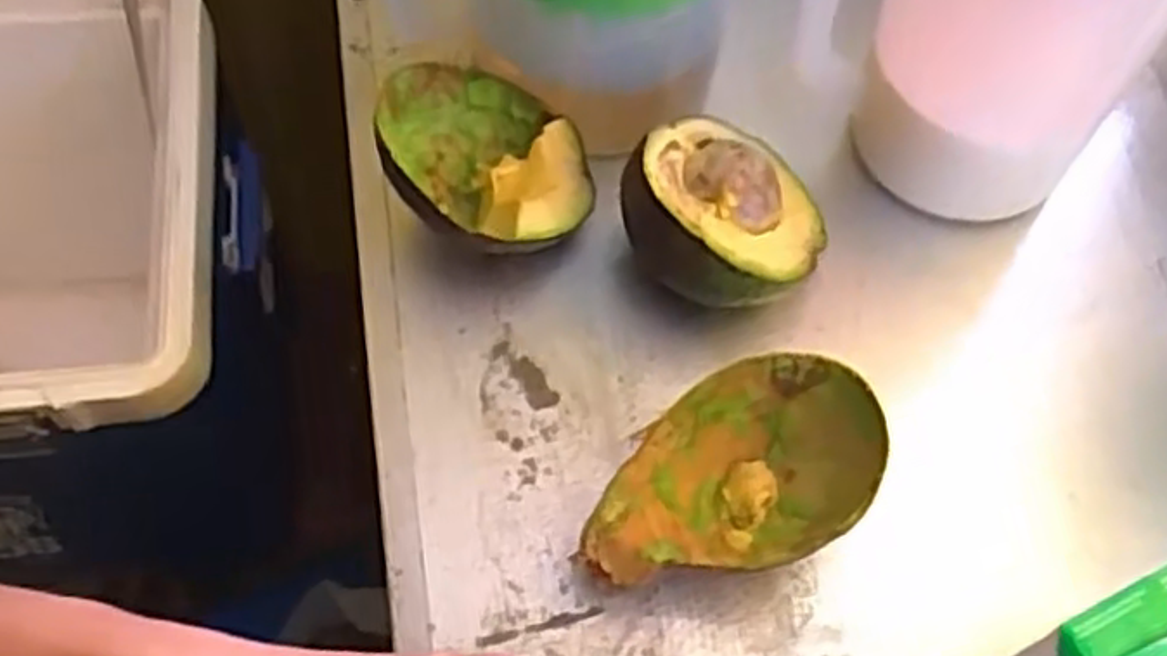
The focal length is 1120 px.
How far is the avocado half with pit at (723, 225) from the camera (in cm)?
54.6
